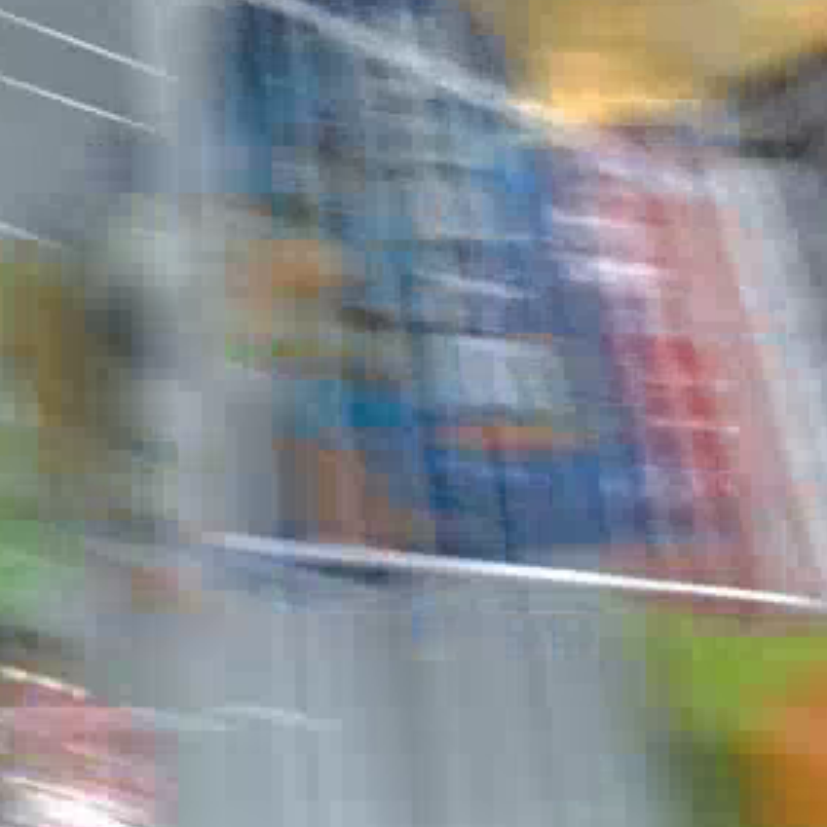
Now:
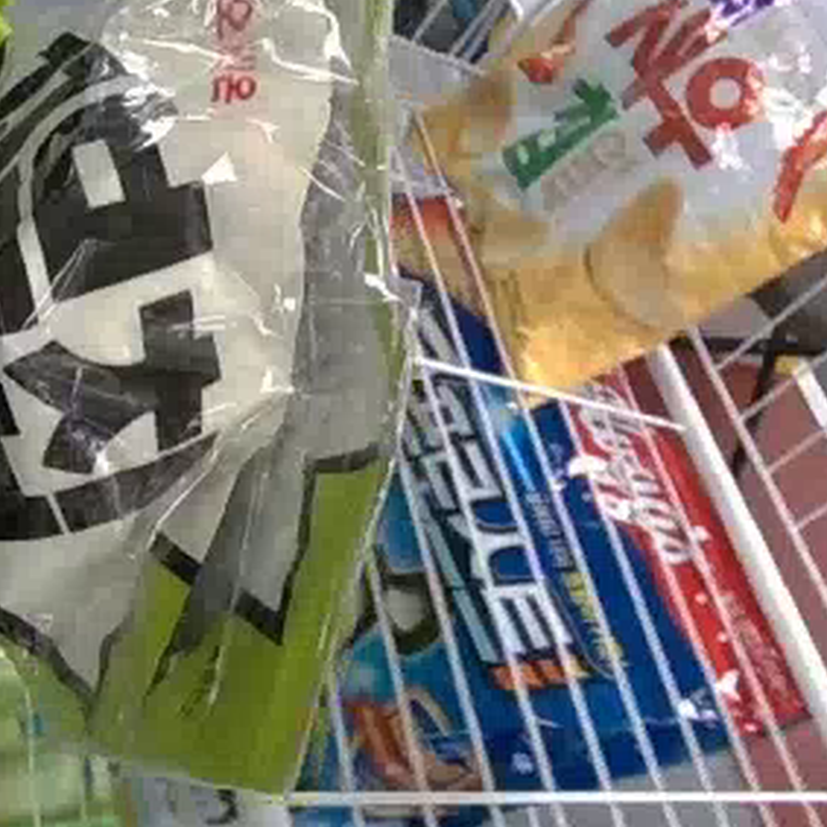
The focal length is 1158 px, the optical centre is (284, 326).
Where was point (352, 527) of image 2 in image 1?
moved
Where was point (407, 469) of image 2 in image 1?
[387, 193]
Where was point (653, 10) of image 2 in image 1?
out of view
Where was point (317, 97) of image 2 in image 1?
out of view
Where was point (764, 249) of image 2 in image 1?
out of view
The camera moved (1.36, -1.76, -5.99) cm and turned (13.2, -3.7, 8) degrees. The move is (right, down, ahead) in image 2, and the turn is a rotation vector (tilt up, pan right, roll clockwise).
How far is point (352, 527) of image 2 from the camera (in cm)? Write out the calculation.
In image 1: it moved, so can't triangulate
Estimated depth: about 16.1 cm
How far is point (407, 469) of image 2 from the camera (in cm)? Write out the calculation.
In image 1: (387, 193)
Lens distortion: small
Corrected for the turn = (387, 193) rotated by (-13.2, 3.7, -8) degrees = (462, 442)
Parallax in x = 462 - 407 = 55 px
Pixels from centre = 462 - 284 = 178 px
Depth = (focal length * move right - pixels from centre * move ahead) / parallax = (1158 * 1.36 - 178 * (-5.99)) / 55 = (1574.88 - (-1066.22)) / 55 = 2641.1 / 55 = 48.0 cm
